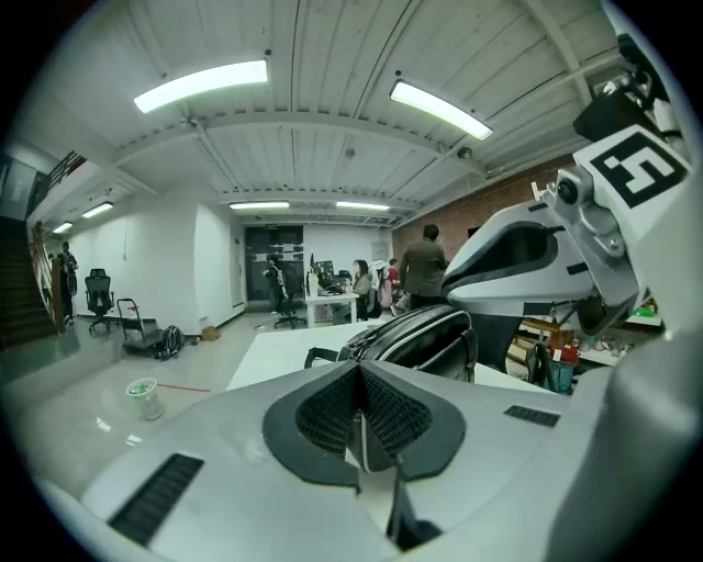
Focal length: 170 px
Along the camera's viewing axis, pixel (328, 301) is 174.8 centimetres out.
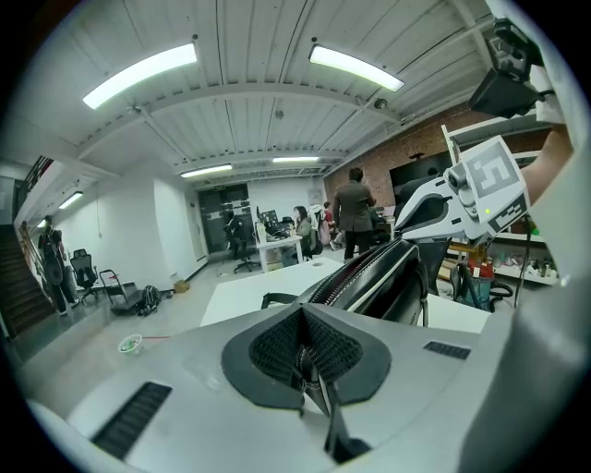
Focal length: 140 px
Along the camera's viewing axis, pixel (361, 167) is 339.9 centimetres out.
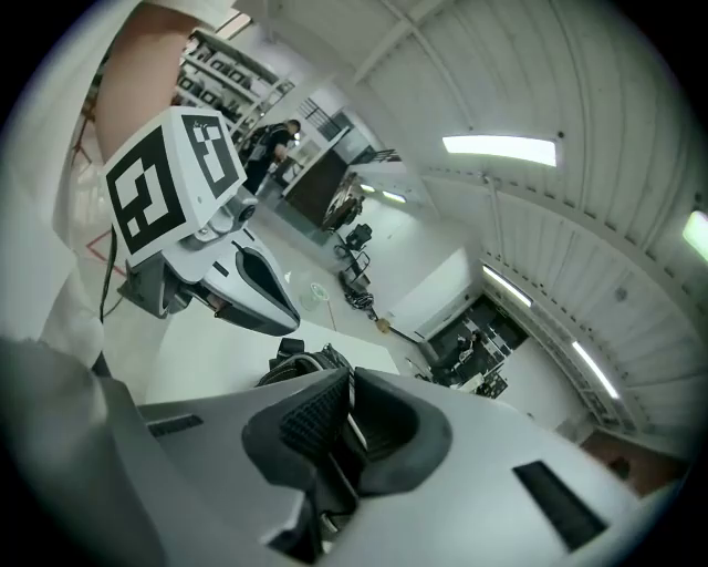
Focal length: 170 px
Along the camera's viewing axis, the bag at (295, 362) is 17.3 centimetres out.
